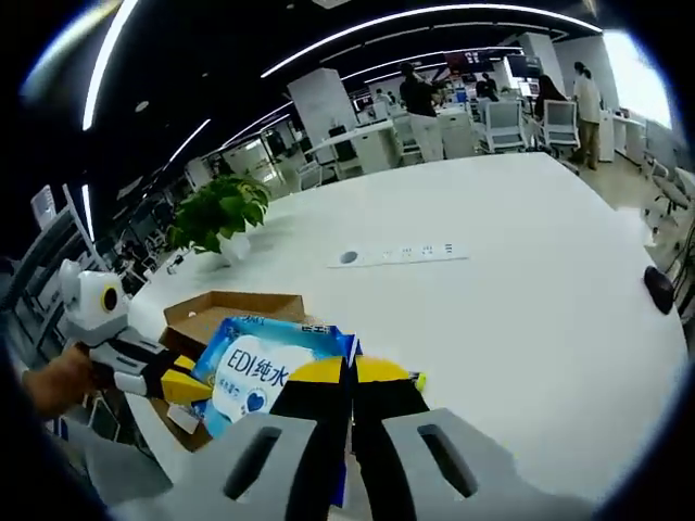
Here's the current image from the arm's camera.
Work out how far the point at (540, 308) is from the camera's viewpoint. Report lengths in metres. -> I'd say 0.231 metres.
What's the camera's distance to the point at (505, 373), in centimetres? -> Approximately 19.4 centimetres.
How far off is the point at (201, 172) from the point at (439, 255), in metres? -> Just about 6.978 metres.
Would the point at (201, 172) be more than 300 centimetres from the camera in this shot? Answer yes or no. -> Yes
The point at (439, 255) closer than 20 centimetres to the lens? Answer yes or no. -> No
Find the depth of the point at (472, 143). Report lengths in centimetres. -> About 221.9 centimetres.
